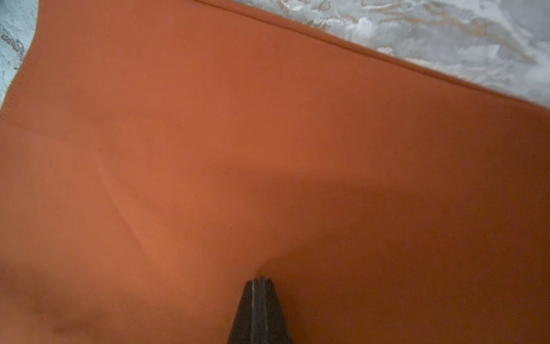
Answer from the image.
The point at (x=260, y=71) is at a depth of 110 mm.
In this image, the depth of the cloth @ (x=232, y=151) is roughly 105 mm.
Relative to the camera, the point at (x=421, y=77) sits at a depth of 100 mm.
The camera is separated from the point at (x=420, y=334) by 86 mm.
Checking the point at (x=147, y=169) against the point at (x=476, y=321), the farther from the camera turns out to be the point at (x=147, y=169).
